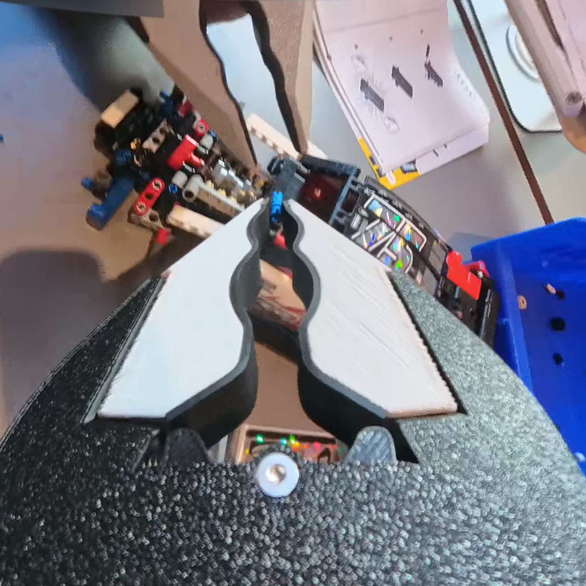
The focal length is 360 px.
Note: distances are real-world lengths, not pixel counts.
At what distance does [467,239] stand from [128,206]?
0.302m

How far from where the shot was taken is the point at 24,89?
0.189m

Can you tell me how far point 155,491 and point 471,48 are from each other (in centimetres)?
53.2

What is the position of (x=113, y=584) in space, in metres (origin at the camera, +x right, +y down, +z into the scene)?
(-0.021, 0.032, 0.046)

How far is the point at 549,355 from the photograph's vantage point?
38.1 cm

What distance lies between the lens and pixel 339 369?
0.245 feet

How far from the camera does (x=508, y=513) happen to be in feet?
0.178

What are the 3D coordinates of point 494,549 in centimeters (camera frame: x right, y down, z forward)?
(2.4, 3.0, 5.1)

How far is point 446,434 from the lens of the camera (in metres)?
0.066

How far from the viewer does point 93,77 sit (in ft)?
0.679

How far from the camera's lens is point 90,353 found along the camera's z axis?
0.075 metres

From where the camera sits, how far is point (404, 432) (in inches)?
2.61

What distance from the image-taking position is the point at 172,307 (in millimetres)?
86

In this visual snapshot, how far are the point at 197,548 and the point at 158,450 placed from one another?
1.8cm

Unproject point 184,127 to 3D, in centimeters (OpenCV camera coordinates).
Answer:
(-6.3, -9.8, 19.7)
